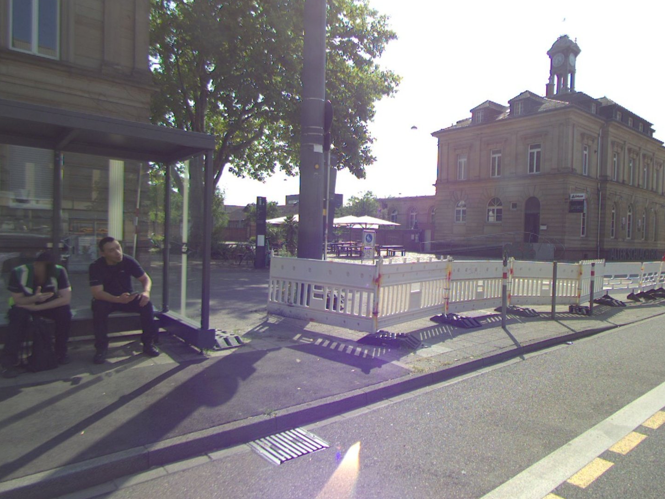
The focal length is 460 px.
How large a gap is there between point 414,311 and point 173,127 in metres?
4.33

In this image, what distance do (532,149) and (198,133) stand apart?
3267cm

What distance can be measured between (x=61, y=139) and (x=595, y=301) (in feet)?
38.5

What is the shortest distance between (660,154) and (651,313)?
132ft

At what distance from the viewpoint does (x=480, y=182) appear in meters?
36.4

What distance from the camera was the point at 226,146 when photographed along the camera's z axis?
87.2 feet

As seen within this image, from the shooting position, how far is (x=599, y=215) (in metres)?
33.3

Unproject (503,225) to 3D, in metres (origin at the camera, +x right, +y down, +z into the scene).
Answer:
(13.26, -1.80, 34.50)

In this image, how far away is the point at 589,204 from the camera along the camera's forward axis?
108 feet

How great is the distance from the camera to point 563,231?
30.7m

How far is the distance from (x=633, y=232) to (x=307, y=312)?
39496 millimetres

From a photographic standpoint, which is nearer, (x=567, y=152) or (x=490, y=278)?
(x=490, y=278)

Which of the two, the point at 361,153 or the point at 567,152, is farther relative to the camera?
the point at 567,152

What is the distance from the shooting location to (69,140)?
5965 millimetres

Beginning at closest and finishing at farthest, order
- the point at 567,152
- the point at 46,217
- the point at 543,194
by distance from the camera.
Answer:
the point at 46,217 < the point at 567,152 < the point at 543,194

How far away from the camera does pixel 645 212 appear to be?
3753 centimetres

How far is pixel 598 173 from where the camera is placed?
33.3 meters

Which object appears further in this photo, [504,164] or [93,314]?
[504,164]

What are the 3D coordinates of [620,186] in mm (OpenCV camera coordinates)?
(22571, -4762, 34216)

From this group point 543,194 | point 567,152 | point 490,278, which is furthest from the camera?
point 543,194

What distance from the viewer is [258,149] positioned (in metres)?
27.8

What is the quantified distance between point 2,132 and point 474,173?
1392 inches

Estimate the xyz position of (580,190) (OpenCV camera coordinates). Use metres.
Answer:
(17.59, -4.03, 31.29)
